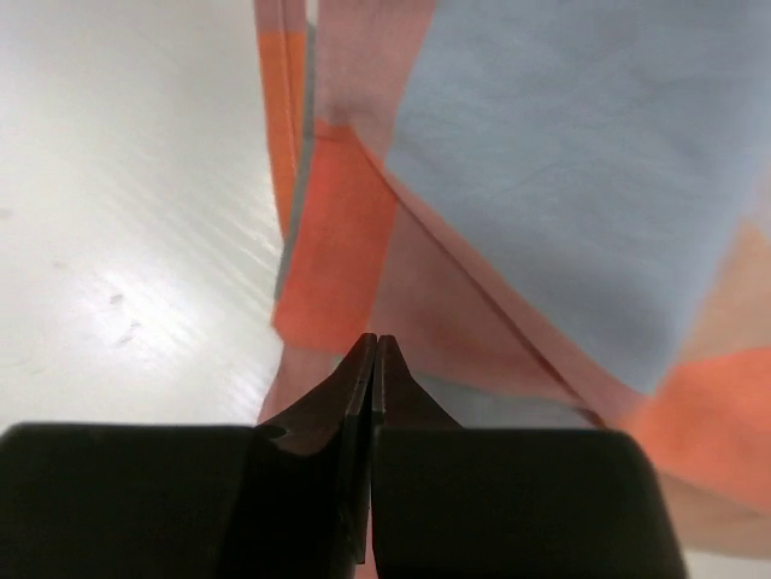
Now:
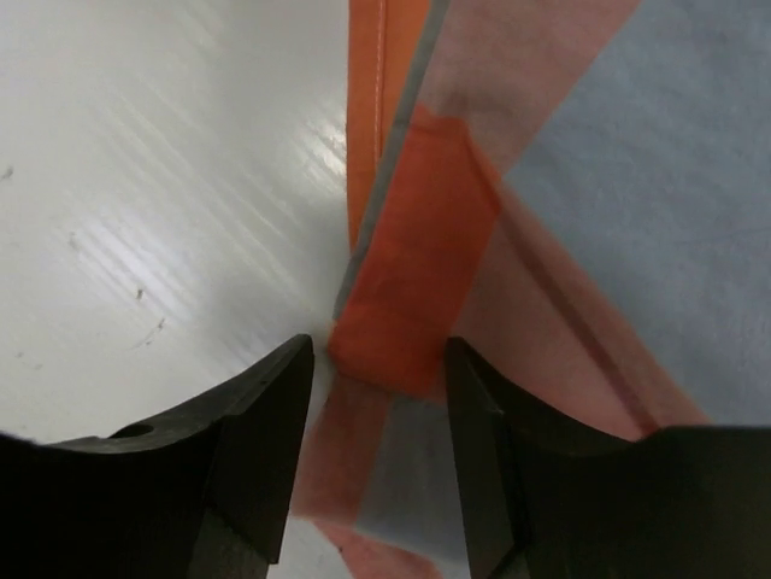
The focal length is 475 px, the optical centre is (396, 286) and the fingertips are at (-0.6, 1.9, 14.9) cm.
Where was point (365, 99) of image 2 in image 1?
[279, 120]
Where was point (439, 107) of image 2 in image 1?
[329, 119]
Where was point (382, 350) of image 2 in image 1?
[317, 320]
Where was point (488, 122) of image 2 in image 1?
[364, 123]
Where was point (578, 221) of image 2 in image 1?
[439, 186]
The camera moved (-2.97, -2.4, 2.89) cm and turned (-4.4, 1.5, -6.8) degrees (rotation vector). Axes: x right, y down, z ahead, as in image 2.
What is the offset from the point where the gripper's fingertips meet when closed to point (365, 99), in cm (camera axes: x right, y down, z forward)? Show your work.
Match in image 1: (279, 120)
Lens distortion: small
Corrected for the turn = (279, 120) rotated by (4.4, -1.5, 6.8) degrees = (285, 63)
Disparity in x = 285 - 365 = -80 px
Pixels from centre = 285 - 396 = -111 px
Depth = (focal length · move right - pixels from centre · move ahead) / disparity = (475 · (-2.97) - (-111) · 2.89) / (-80) = (-1410.75 - (-320.79)) / (-80) = -1089.96 / (-80) = 13.6 cm
Right of the camera = (x - centre x) · depth / focal length = (365 - 396) · 13.6 / 475 = -0.9 cm
Down from the camera = (y - centre y) · depth / focal length = (99 - 286) · 13.6 / 475 = -5.4 cm
From the fingertips = (right, down, depth) - fingertips = (-0.9, -5.4, 13.6) - (-0.6, 1.9, 14.9) = (-0.3, -7.3, -1.3) cm
Between the fingers? no
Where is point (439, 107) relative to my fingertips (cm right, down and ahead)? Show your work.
Match in image 1: (329, 119)
Lens distortion: small
Corrected for the turn = (329, 119) rotated by (4.4, -1.5, 6.8) degrees = (337, 68)
Disparity in x = 337 - 439 = -102 px
Pixels from centre = 337 - 396 = -59 px
Depth = (focal length · move right - pixels from centre · move ahead) / disparity = (475 · (-2.97) - (-59) · 2.89) / (-102) = (-1410.75 - (-170.51)) / (-102) = -1240.24 / (-102) = 12.2 cm
Right of the camera = (x - centre x) · depth / focal length = (439 - 396) · 12.2 / 475 = 1.1 cm
Down from the camera = (y - centre y) · depth / focal length = (107 - 286) · 12.2 / 475 = -4.6 cm
From the fingertips = (right, down, depth) - fingertips = (1.1, -4.6, 12.2) - (-0.6, 1.9, 14.9) = (1.7, -6.5, -2.7) cm
Between the fingers? no
